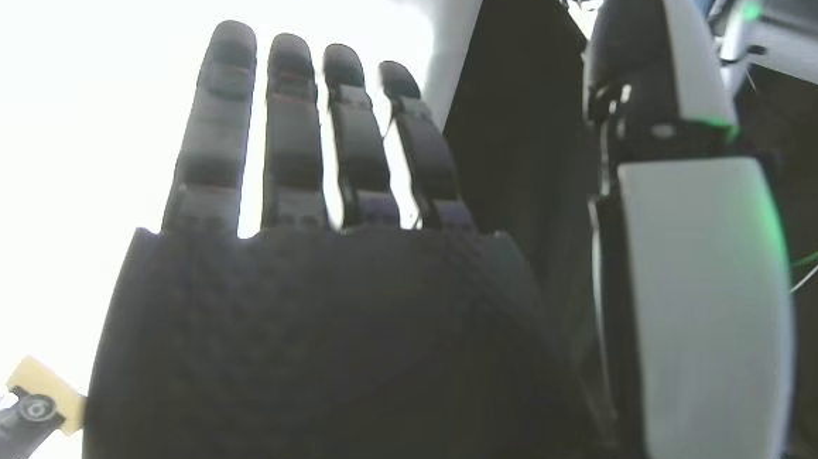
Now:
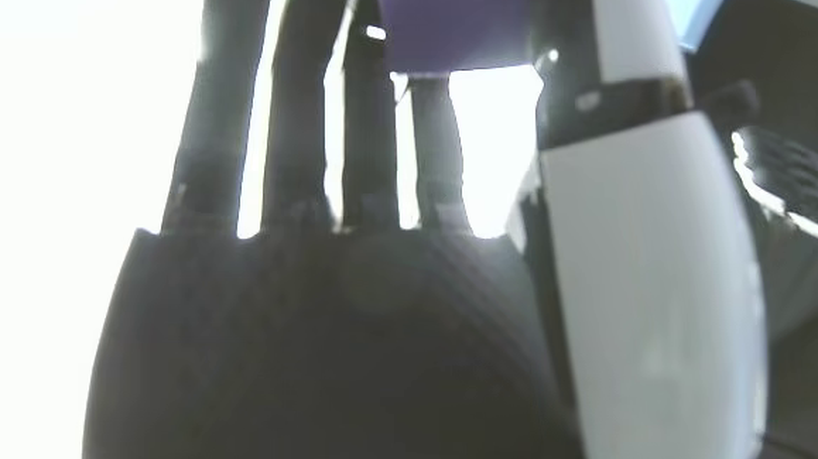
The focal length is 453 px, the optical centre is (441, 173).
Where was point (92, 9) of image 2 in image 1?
[51, 12]
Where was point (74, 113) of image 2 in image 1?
[33, 86]
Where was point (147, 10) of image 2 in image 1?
[91, 14]
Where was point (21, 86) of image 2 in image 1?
out of view
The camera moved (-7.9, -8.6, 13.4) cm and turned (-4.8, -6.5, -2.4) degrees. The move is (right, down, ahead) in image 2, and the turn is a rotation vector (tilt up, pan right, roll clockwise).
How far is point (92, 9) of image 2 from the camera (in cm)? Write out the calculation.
Same point in image 1: (51, 12)
Lens distortion: too large to triangulate
Depth by eye ≈ 25.2 cm
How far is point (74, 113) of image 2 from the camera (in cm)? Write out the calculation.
Same point in image 1: (33, 86)
Lens distortion: too large to triangulate
Depth by eye ≈ 27.2 cm
